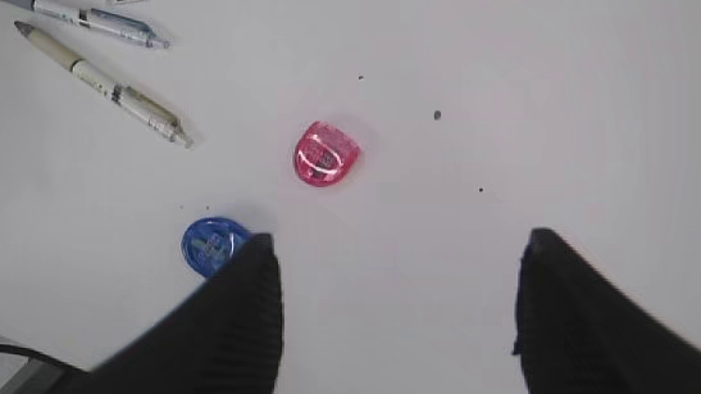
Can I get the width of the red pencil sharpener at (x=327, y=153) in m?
Around 0.036 m across.
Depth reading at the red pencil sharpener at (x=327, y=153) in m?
The depth is 0.405 m.
